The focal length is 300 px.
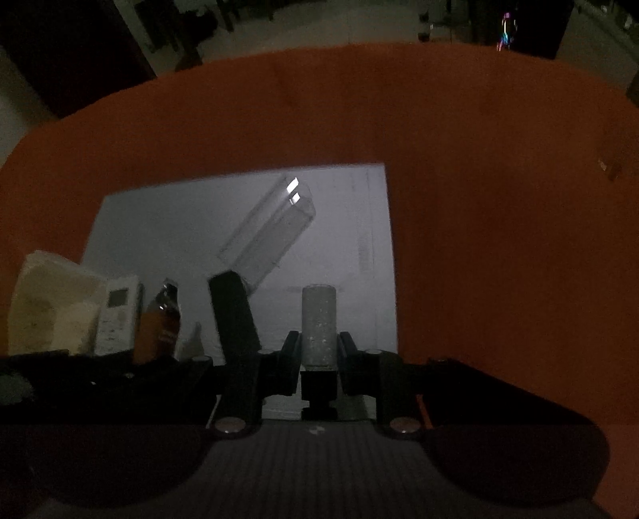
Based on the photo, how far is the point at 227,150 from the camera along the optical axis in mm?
346

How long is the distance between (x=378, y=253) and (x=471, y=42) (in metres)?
1.662

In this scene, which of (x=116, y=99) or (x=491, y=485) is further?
(x=116, y=99)

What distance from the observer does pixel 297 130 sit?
0.340 meters

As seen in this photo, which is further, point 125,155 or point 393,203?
point 125,155

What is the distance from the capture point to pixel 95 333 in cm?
22.3

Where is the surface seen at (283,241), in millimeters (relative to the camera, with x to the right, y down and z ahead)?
(-31, -24, 242)

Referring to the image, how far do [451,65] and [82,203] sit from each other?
25.08 inches

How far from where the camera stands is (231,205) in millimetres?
271

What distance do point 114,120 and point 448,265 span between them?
664mm

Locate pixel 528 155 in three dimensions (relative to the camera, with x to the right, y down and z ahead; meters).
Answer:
(0.252, -0.140, 0.279)

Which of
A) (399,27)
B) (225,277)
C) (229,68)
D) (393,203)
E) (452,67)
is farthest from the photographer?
(399,27)

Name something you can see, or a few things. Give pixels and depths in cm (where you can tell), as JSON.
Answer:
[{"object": "clear tube", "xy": [271, 236]}, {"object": "pale grey cylinder", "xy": [318, 323], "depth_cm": 13.2}, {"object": "red bench", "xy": [499, 199], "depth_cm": 26.6}]

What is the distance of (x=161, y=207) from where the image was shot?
11.20 inches

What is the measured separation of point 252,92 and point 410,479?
18.99 inches

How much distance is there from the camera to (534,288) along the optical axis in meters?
0.229

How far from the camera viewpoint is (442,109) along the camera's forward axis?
32.1 centimetres

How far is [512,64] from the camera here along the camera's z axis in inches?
13.68
